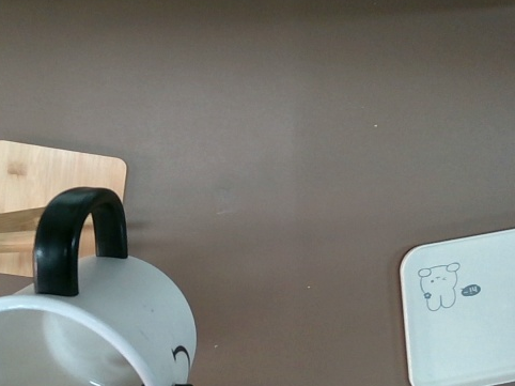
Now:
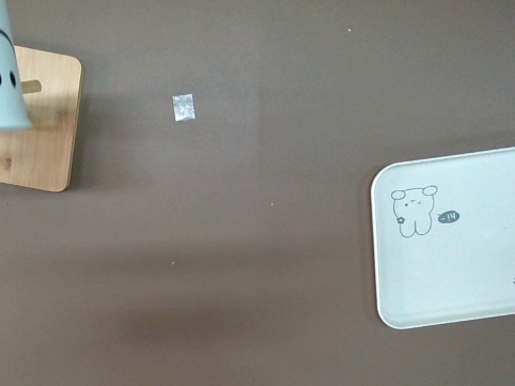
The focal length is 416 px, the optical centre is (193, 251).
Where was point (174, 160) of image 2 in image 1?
[216, 249]
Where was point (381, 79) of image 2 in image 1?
[407, 168]
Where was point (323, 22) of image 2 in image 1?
[352, 119]
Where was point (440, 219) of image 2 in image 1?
[463, 293]
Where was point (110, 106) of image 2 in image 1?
[154, 201]
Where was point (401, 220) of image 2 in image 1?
[428, 295]
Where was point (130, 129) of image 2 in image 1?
[173, 222]
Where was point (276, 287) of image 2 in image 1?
[313, 362]
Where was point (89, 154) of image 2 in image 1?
[133, 246]
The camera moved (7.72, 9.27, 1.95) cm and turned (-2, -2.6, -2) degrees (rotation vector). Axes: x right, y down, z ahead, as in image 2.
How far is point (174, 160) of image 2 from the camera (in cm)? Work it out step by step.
In image 1: (216, 249)
Lens distortion: small
With the camera's turn undone = (216, 249) rotated by (2, 2.6, 2) degrees = (235, 236)
Shift in y = 236 - 160 = 76 px
Pixels from centre = 236 - 251 = -15 px
Depth = (focal length * move down - pixels from centre * move ahead) / shift = (416 * 9.27 - (-15) * 1.95) / 76 = (3856.32 - (-29.25)) / 76 = 3885.57 / 76 = 51.1 cm
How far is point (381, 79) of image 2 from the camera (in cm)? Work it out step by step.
In image 1: (407, 168)
Lens distortion: small
With the camera's turn undone = (407, 168) rotated by (2, 2.6, 2) degrees = (436, 159)
Shift in y = 159 - 79 = 80 px
Pixels from centre = 159 - 251 = -92 px
Depth = (focal length * move down - pixels from centre * move ahead) / shift = (416 * 9.27 - (-92) * 1.95) / 80 = (3856.32 - (-179.4)) / 80 = 4035.72 / 80 = 50.4 cm
